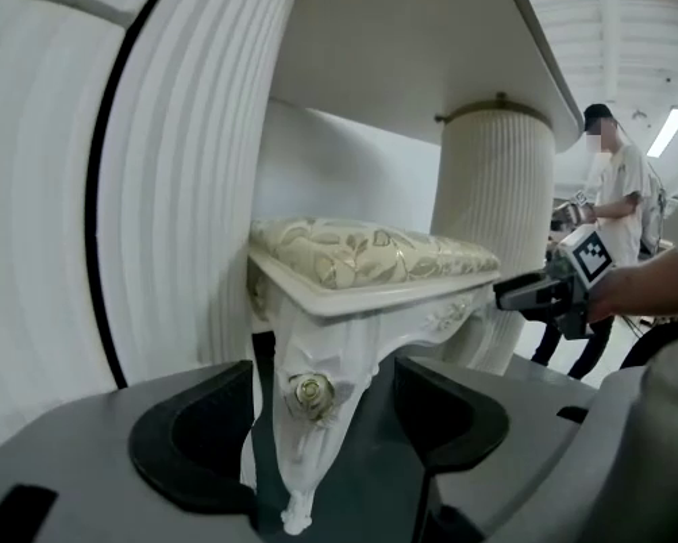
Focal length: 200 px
Of the surface at (x=472, y=99) and the surface at (x=301, y=210), which one is farther from the camera?
the surface at (x=301, y=210)
Report the depth value at the surface at (x=424, y=372).
7.0 cm
depth check: the surface at (x=289, y=201) vs the surface at (x=449, y=386), which is farther
the surface at (x=289, y=201)
From where this photo was taken, how far away is the surface at (x=354, y=147)?
58.8 cm
Could you tell me how far apart the surface at (x=472, y=99) and the surface at (x=289, y=201) really are?
52.3 cm
distance from the surface at (x=354, y=147) to the surface at (x=424, y=372)?
67.4 cm
